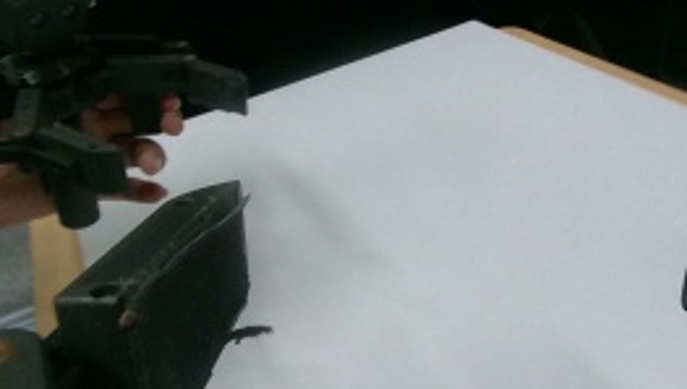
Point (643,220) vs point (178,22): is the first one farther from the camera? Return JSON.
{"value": false}
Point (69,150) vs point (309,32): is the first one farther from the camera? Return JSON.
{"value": false}
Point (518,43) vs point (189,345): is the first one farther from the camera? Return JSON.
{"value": true}
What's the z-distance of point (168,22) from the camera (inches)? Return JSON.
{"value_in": 48.8}
